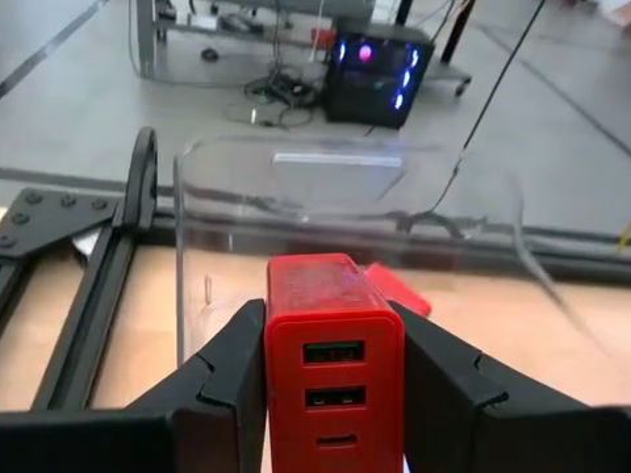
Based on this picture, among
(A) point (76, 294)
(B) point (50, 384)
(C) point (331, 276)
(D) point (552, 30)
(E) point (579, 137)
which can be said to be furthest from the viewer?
(D) point (552, 30)

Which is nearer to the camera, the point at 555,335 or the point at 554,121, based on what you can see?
the point at 555,335

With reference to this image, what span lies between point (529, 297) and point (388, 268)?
108mm

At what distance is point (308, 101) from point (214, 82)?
580mm

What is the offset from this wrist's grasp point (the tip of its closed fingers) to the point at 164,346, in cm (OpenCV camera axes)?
(-8.6, 4.1, 12.3)

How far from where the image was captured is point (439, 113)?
8.806 ft

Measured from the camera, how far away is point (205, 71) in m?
2.57

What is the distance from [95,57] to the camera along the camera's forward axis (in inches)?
95.79

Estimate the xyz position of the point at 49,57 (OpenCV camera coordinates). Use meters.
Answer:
(-1.525, -1.030, 2.322)

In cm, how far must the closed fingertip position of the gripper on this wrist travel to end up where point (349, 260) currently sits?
1.8

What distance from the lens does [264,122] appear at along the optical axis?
223.6cm

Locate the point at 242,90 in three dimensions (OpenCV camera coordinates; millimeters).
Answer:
(-431, -860, 2483)

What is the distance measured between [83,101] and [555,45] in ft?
15.18

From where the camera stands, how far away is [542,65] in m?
3.97

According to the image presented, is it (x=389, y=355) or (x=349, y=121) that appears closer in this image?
(x=389, y=355)

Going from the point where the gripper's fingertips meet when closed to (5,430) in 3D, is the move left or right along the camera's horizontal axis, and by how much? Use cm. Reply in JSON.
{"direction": "left", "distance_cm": 2.8}

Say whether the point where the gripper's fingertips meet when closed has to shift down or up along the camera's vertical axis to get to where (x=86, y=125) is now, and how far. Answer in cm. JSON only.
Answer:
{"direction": "up", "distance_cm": 53.6}

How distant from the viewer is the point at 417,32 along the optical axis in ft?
7.40

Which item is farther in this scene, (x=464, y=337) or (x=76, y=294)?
(x=464, y=337)

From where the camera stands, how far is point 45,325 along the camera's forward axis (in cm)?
22.3

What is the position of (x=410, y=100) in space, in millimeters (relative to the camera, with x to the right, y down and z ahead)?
(503, -725, 2321)

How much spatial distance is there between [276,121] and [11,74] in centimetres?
141.0

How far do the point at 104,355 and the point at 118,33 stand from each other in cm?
314.7

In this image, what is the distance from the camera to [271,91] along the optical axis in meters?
2.42

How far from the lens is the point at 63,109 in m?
1.95

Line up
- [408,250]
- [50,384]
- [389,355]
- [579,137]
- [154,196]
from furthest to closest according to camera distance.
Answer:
[579,137] → [408,250] → [154,196] → [50,384] → [389,355]

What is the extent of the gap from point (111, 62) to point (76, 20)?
0.74 meters
